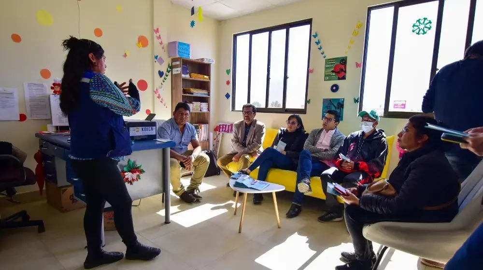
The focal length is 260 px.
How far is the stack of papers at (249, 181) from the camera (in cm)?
241.6
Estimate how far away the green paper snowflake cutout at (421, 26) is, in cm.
304.1
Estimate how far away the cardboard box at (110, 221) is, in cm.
231.6
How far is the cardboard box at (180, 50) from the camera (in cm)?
409.0
